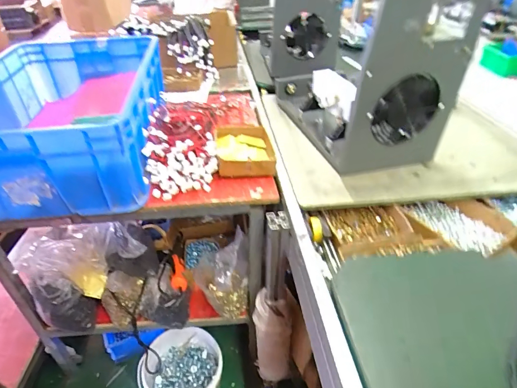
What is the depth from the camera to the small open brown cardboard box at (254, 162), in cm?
83.3
